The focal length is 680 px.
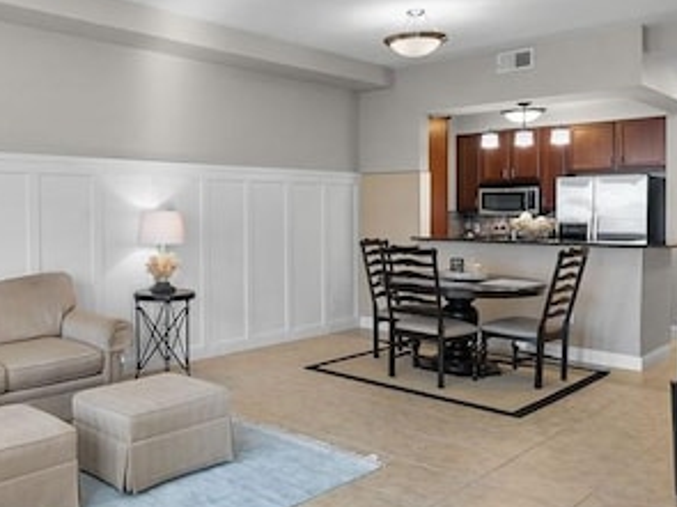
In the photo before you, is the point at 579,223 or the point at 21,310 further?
the point at 579,223

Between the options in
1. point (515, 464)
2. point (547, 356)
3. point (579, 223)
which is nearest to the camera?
point (515, 464)

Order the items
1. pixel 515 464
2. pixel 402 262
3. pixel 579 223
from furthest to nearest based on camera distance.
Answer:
1. pixel 579 223
2. pixel 402 262
3. pixel 515 464

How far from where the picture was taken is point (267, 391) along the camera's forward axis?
16.5 ft

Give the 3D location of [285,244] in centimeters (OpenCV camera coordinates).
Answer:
(-56, -10, 678)

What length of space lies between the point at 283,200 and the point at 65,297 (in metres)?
2.77

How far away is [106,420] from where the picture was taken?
3.17 meters

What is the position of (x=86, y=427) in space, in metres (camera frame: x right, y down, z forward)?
(-1.26, 0.87, 3.27)

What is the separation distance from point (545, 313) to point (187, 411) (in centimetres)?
291

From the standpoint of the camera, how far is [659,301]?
21.4ft

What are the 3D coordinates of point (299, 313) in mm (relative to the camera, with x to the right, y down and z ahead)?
(-434, 588, 6973)

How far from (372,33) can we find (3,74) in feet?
10.0

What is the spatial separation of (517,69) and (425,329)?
275cm

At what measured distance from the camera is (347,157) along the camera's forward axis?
25.0ft

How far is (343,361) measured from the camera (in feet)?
19.9

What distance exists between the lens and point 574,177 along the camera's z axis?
815cm

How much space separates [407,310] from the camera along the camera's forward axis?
18.3 ft

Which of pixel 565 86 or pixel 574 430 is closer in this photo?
pixel 574 430

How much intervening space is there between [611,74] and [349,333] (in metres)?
3.44

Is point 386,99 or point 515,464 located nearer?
point 515,464

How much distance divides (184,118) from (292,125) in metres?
1.44

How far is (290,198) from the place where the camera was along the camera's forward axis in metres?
6.81

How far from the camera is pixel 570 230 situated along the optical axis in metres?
8.10
